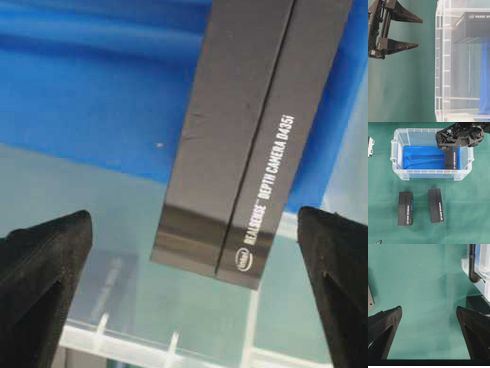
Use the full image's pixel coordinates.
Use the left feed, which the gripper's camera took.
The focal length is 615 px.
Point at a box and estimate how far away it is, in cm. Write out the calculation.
Position in the image: (258, 121)
Edge pixels: (190, 96), (309, 130)
Size in the image = sqrt((309 - 190)**2 + (130 - 96)**2) = 124 px
Actual size ~ 5.0 cm
Depth = focal length * actual size / size in the image = 615 * 5.0 / 124 = 24.8 cm
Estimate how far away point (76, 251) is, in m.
0.16
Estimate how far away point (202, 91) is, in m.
0.25
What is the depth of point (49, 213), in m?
0.34
